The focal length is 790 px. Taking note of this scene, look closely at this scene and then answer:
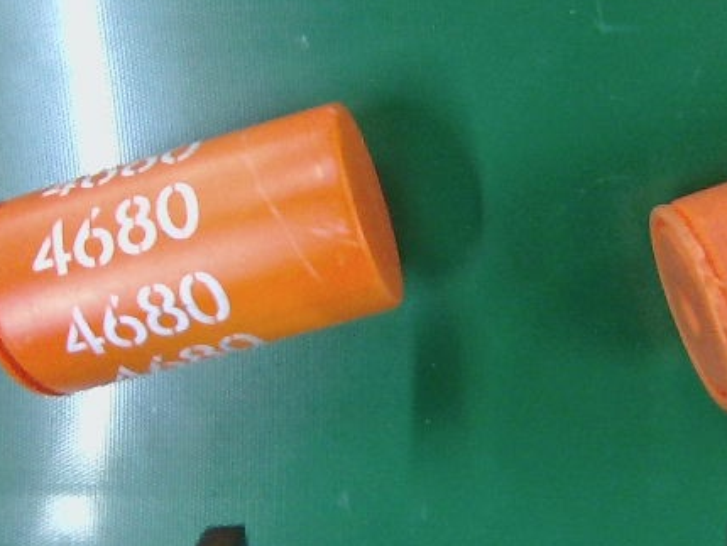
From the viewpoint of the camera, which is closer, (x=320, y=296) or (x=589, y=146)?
(x=320, y=296)

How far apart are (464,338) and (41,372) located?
93 mm

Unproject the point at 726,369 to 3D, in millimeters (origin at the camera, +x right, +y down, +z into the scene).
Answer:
(71, 19, 150)

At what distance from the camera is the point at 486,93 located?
0.594ft

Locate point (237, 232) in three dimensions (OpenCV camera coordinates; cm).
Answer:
(-2.4, -0.8, 15.3)

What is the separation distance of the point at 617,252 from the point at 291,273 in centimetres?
7.9

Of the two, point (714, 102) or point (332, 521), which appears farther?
point (332, 521)

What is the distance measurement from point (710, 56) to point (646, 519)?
0.111 meters

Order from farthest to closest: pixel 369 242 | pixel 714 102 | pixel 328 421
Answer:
1. pixel 328 421
2. pixel 714 102
3. pixel 369 242

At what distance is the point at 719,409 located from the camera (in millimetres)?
183

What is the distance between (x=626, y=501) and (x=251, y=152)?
121 millimetres

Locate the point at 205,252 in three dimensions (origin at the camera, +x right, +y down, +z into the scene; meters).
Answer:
(-0.030, -0.004, 0.155)

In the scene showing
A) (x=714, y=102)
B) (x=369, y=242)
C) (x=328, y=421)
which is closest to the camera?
(x=369, y=242)

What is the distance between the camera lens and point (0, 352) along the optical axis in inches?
6.54

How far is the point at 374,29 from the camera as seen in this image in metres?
0.183

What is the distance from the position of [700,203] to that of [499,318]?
5.5 cm

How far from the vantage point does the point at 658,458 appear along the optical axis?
18.6 centimetres

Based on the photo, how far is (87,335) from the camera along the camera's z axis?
0.163 m

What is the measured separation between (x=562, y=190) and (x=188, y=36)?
0.313 feet

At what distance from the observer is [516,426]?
7.47 inches

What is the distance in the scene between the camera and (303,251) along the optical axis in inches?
5.97

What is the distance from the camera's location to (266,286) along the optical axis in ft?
0.509
